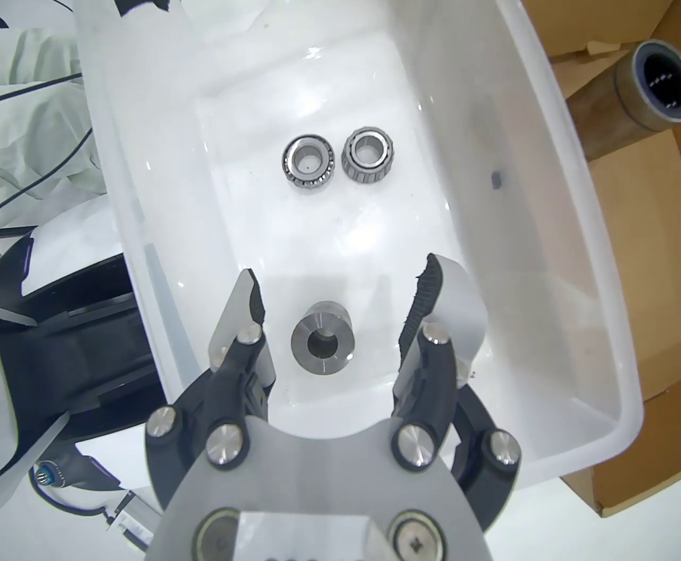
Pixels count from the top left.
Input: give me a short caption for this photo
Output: gripper over metal parts in a white bin
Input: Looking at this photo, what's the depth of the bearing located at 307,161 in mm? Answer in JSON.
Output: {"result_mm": 190}
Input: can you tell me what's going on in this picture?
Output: a gripper is reaching into a white plastic bin that holds two roller bearings and a metal cylinder with a hole in its end.
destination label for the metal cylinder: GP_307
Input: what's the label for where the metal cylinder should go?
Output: the metal cylinder should go to GP_307.
